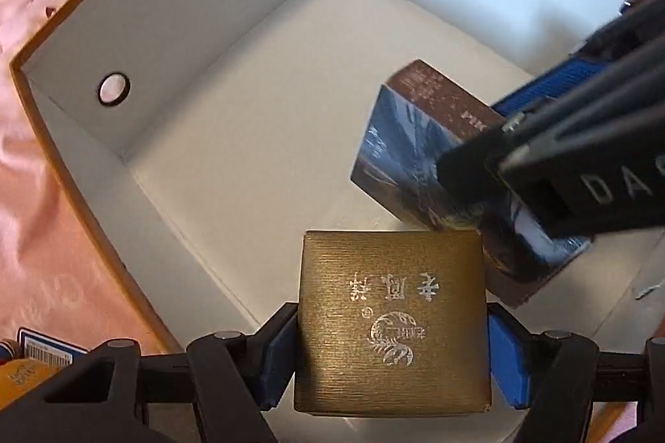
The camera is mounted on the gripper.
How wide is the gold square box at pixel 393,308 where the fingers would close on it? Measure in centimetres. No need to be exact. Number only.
5
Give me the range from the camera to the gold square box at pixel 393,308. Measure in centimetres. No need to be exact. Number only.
14
